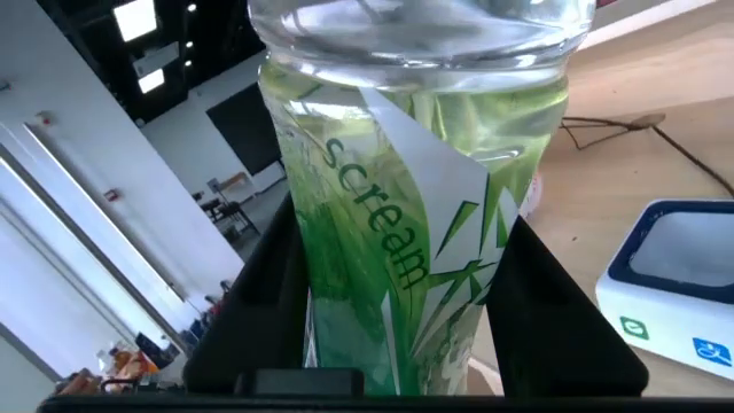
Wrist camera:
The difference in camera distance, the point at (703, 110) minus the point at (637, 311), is 0.23 meters.
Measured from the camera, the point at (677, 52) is 0.52 meters away.
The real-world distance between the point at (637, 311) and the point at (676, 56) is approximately 0.46 meters.
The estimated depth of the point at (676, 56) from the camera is 0.52 meters.
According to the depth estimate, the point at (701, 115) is 0.48 meters from the camera.
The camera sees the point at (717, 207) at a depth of 0.27 meters.
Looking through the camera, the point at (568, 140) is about 0.63 meters away.
